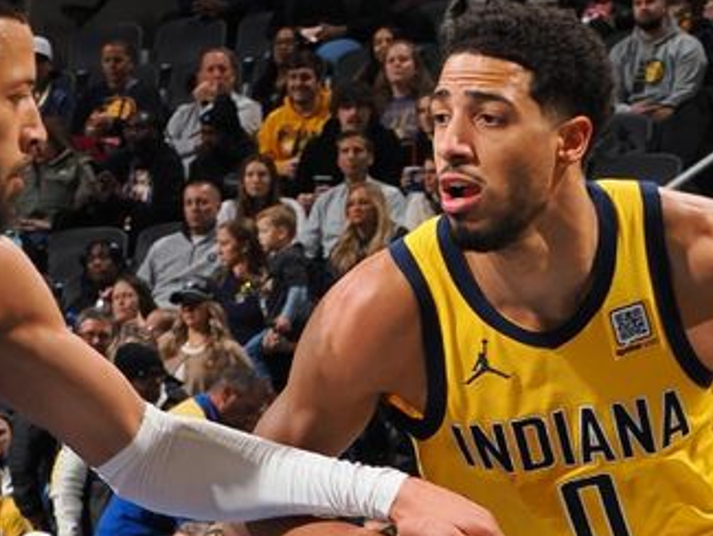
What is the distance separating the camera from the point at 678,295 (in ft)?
16.6

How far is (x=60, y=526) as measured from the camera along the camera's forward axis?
12594mm

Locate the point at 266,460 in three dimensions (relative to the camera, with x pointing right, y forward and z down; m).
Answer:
(-0.15, 4.75, 0.31)

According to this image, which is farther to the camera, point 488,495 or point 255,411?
point 255,411

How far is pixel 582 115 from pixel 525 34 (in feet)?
0.58

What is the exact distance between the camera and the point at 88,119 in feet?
60.2

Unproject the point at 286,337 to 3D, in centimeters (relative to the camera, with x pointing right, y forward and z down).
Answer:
(-33, 1357, 32)

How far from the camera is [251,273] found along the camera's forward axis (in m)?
14.7

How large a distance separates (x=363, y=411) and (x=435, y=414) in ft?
0.44

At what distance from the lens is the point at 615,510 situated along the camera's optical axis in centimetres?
506

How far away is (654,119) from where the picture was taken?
1547cm

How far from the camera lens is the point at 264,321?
14.3 meters

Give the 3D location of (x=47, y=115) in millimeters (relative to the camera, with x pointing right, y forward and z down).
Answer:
(-1946, 18399, -960)

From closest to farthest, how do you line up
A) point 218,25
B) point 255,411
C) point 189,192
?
point 255,411, point 189,192, point 218,25

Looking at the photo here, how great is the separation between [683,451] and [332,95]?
462 inches

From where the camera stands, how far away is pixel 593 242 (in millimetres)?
5101

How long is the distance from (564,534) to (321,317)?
57 cm

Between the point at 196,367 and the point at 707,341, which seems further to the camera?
the point at 196,367

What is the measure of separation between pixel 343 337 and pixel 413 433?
0.76 ft

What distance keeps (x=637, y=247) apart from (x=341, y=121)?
10.4 metres

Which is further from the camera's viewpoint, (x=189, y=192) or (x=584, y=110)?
(x=189, y=192)

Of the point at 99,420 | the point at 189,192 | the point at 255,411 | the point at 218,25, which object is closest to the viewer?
the point at 99,420

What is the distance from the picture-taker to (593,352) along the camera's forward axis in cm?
502
